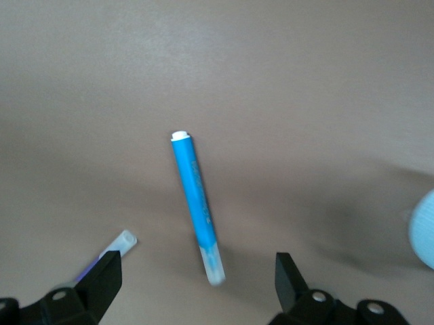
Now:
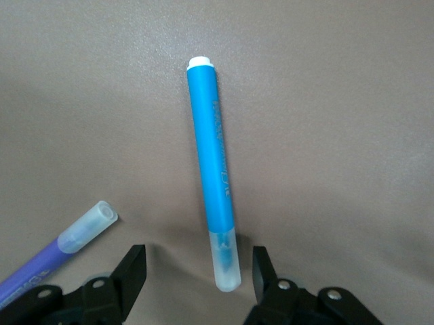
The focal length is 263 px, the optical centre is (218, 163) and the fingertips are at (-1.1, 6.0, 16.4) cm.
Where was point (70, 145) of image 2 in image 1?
[97, 194]
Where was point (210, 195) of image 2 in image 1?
[197, 223]
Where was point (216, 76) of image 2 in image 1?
[192, 141]
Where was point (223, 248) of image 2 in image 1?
[210, 257]
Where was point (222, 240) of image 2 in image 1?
[209, 251]
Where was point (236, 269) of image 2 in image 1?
[220, 270]
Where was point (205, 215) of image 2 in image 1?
[196, 236]
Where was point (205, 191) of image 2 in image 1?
[193, 220]
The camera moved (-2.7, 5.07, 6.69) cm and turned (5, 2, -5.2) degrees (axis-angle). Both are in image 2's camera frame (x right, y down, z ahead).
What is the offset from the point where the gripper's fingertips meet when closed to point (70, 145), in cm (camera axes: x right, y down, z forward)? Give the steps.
Same point in image 1: (97, 194)
Lens distortion: small
Without the rotation = (97, 194) rotated by (-5, -2, 5.2) degrees = (81, 206)
Disparity in y = 206 − 145 = 61 px
Pixels from centre = 206 − 163 = 43 px
Depth = (focal length × move down − pixels from centre × move ahead) / disparity = (263 × 5.07 − 43 × 6.69) / 61 = (1333.41 − 287.67) / 61 = 1045.74 / 61 = 17.1 cm
Right of the camera = (x − centre x) × depth / focal length = (70 − 218) × 17.1 / 263 = -9.6 cm
Down from the camera = (y − centre y) × depth / focal length = (145 − 163) × 17.1 / 263 = -1.2 cm
Offset = (right, down, depth) − fingertips = (-9.6, -1.2, 17.1) − (-1.1, 6.0, 16.4) = (-8.5, -7.2, 0.7) cm
Between the fingers? no
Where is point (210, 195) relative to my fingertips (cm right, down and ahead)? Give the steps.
Same point in image 1: (197, 223)
Lens distortion: small
Without the rotation = (197, 223) rotated by (-5, -2, 5.2) degrees = (181, 245)
Disparity in y = 245 − 195 = 50 px
Pixels from centre = 245 − 163 = 82 px
Depth = (focal length × move down − pixels from centre × move ahead) / disparity = (263 × 5.07 − 82 × 6.69) / 50 = (1333.41 − 548.58) / 50 = 784.83 / 50 = 15.7 cm
Right of the camera = (x − centre x) × depth / focal length = (210 − 218) × 15.7 / 263 = -0.5 cm
Down from the camera = (y − centre y) × depth / focal length = (195 − 163) × 15.7 / 263 = 1.9 cm
Offset = (right, down, depth) − fingertips = (-0.5, 1.9, 15.7) − (-1.1, 6.0, 16.4) = (0.6, -4.1, -0.7) cm
Between the fingers? no
